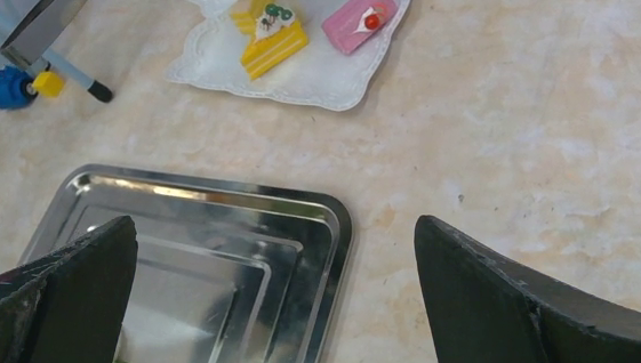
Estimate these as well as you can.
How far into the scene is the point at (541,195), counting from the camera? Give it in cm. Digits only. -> 35.4
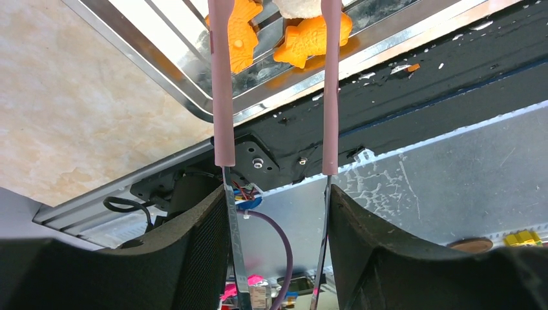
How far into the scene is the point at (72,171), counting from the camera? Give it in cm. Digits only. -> 35.1
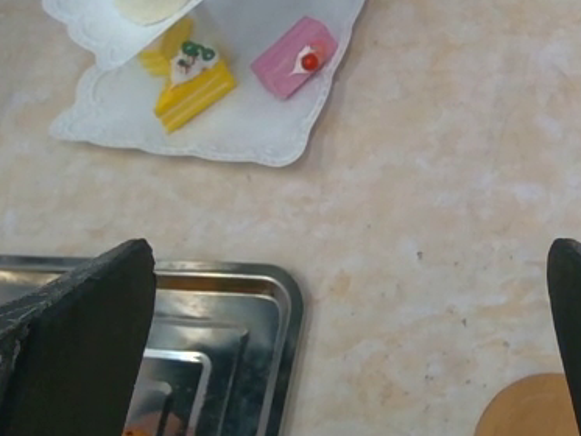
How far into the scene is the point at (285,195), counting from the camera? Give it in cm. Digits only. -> 51.6
